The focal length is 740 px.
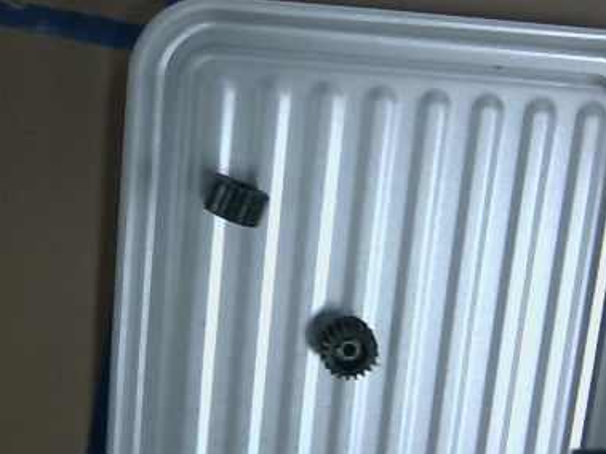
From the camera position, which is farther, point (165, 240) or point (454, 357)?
point (454, 357)

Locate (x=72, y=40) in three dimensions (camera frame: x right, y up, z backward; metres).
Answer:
(-0.076, 0.061, -0.240)

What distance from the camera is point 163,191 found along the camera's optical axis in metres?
0.251

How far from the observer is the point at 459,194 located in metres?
0.265

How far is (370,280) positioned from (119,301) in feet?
0.291

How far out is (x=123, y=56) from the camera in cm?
24.4

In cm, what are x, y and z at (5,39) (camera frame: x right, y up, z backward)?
(-9.7, 6.1, -23.8)

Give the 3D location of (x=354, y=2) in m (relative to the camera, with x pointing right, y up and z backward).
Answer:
(0.017, 0.076, -0.249)

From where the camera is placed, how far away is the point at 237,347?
0.874 feet

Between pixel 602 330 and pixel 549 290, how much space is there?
0.102 ft

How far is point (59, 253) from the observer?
0.255 meters

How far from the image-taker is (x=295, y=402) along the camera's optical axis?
0.897ft

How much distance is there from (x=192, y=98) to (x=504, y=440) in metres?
0.175

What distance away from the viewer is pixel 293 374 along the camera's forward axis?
0.890ft

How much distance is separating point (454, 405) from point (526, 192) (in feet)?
0.276

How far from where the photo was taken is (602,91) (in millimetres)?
267

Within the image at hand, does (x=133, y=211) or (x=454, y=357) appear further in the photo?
(x=454, y=357)

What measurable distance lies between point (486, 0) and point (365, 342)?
0.127 metres

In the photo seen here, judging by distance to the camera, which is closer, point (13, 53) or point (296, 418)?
point (13, 53)

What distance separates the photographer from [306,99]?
0.251m

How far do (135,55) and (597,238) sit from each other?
0.178 m
